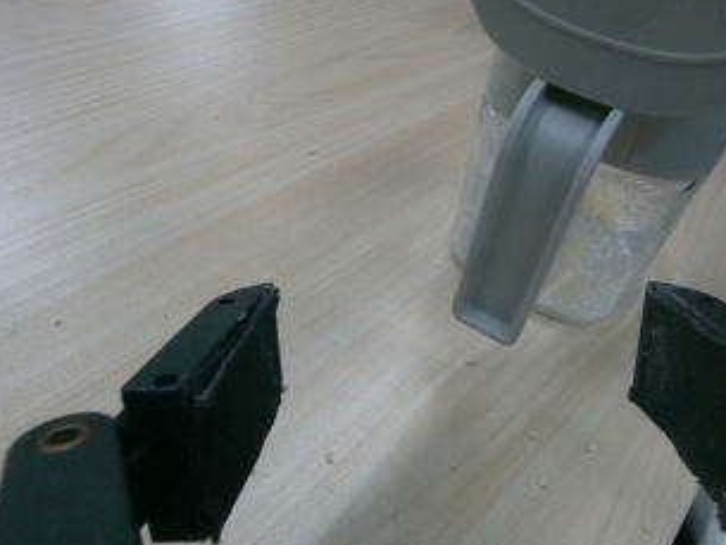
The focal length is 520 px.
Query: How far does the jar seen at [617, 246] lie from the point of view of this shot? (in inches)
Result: 6.2 inches
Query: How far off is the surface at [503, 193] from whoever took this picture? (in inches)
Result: 5.1 inches
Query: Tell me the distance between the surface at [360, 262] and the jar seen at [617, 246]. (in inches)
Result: 3.7 inches
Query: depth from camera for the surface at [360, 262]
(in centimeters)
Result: 20.4 centimeters
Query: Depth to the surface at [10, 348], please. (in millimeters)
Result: 171 millimeters
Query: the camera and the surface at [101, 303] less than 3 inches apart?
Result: no
